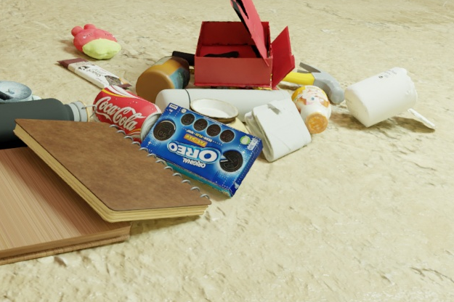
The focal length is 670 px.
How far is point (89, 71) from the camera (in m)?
1.198
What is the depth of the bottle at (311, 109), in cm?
108.7
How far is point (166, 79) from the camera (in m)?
1.115
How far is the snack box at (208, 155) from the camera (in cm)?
89.3
